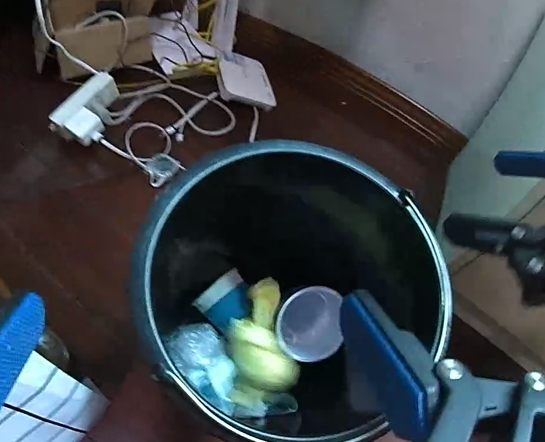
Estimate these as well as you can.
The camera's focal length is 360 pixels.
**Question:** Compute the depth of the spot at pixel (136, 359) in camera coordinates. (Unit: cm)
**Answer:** Approximately 39.6 cm

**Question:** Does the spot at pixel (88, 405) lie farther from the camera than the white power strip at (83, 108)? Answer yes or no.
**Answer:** No

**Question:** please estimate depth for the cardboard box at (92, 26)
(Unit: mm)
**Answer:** Approximately 543 mm

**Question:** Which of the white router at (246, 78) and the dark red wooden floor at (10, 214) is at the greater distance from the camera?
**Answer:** The white router

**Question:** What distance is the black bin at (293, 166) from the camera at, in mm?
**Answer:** Approximately 314 mm

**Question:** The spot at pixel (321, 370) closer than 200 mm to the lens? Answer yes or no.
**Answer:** No

